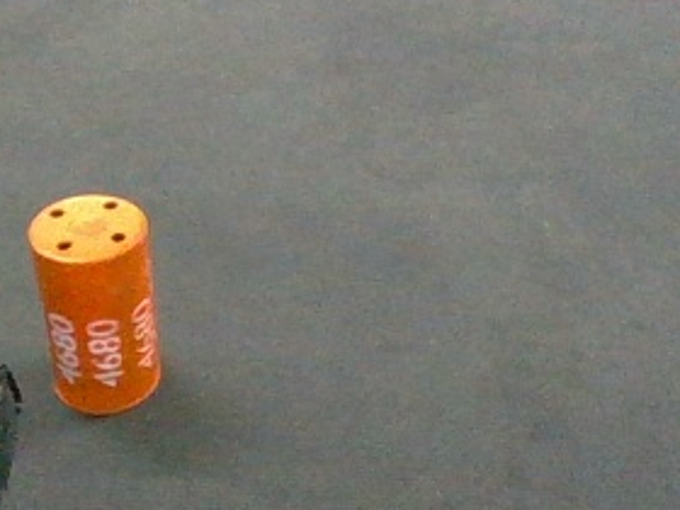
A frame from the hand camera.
Question: How wide is the orange cap where the fingers would close on it?
[A] 0.4 centimeters
[B] 0.8 centimeters
[C] 4.1 centimeters
[D] 1.9 centimeters
Answer: C

Question: The orange cap: how long?
[A] 9.1 centimeters
[B] 5.4 centimeters
Answer: A

Question: Estimate the distance between the camera and the orange cap.
[A] 36.6 centimeters
[B] 59.2 centimeters
Answer: A

